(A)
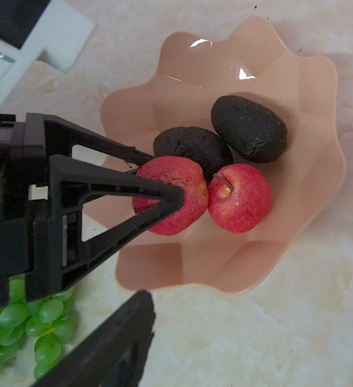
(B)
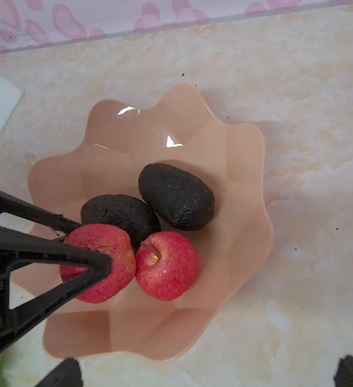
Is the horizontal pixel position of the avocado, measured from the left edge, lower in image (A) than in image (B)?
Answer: No.
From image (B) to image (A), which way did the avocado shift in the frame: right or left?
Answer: Right.
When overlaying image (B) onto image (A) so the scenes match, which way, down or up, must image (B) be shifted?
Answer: Up.
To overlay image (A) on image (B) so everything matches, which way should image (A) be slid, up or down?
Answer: Down.
